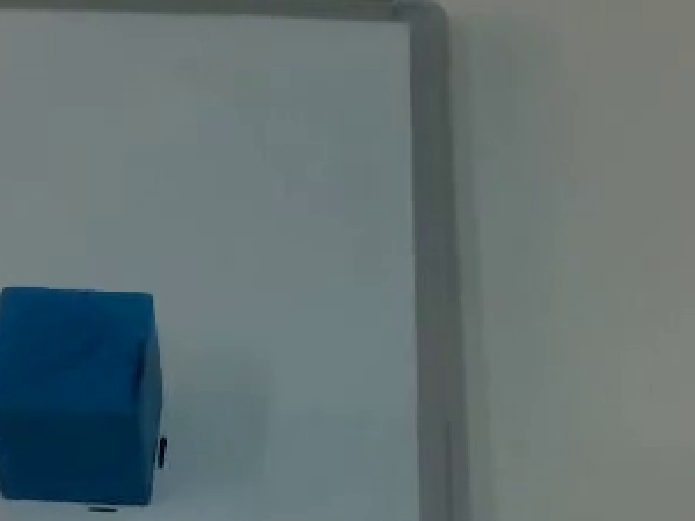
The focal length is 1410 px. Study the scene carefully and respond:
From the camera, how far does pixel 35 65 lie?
0.62 m

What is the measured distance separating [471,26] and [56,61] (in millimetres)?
184

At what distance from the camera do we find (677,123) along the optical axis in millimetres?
606

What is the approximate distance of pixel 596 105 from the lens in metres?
0.61

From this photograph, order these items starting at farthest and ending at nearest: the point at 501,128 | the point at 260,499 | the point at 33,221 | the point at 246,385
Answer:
the point at 501,128, the point at 33,221, the point at 246,385, the point at 260,499

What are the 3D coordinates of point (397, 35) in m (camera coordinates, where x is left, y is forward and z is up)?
(-0.021, 0.639, 0.098)

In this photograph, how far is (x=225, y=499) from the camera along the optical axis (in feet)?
1.50

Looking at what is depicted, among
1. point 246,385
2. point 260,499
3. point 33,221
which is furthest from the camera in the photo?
point 33,221

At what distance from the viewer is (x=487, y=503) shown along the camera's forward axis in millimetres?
463

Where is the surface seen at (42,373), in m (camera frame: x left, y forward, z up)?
(0.093, 0.427, -0.034)

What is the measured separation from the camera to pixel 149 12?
2.119ft

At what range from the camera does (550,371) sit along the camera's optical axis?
505 mm

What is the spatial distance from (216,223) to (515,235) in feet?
0.38

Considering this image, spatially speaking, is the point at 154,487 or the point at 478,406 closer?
the point at 154,487

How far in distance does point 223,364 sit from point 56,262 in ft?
0.27

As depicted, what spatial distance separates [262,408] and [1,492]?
0.09 metres

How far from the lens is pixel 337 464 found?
18.47 inches

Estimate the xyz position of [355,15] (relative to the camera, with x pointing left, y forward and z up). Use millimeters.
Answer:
(-3, 647, 109)

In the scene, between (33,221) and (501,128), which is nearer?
(33,221)

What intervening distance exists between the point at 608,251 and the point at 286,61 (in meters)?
0.17

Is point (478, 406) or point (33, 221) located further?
point (33, 221)

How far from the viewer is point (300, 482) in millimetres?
463

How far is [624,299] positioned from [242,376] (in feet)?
0.48
